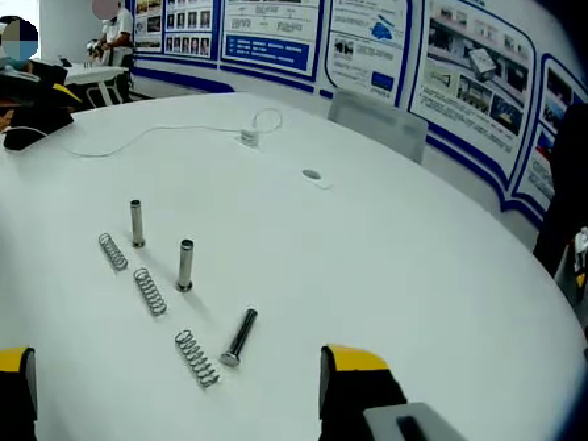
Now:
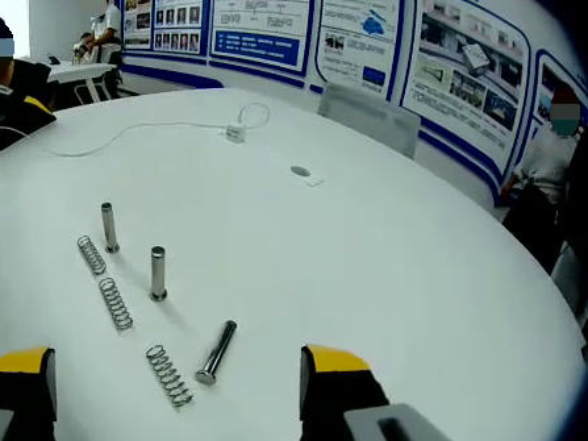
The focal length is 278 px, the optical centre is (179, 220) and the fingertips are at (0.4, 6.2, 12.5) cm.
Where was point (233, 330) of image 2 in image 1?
[254, 318]
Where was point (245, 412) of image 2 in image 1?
[266, 393]
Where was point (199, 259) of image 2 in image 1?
[220, 255]
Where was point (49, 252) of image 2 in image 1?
[72, 248]
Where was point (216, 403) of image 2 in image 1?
[239, 385]
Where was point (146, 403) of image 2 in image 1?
[173, 385]
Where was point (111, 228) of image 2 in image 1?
[138, 224]
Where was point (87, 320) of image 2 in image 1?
[112, 312]
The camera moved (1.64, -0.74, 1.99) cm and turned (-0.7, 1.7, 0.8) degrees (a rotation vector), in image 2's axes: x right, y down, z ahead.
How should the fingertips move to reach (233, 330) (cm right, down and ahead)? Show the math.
Match in image 1: (254, 318)
Lens distortion: small
Corrected for the turn = (254, 318) rotated by (0.7, -1.7, -0.8) degrees = (246, 312)
Disparity in y = 312 - 330 = -18 px
Pixels from centre = 312 - 220 = 92 px
Depth = (focal length * move down - pixels from centre * move ahead) / disparity = (278 * (-0.74) - 92 * 1.99) / (-18) = (-205.72 - 183.08) / (-18) = -388.8 / (-18) = 21.6 cm
Right of the camera ~ 4.5 cm
Down from the camera ~ 9.2 cm
From the fingertips = (right, down, depth) - fingertips = (4.5, 9.2, 21.6) - (0.4, 6.2, 12.5) = (4.1, 3.0, 9.1) cm
Between the fingers? no
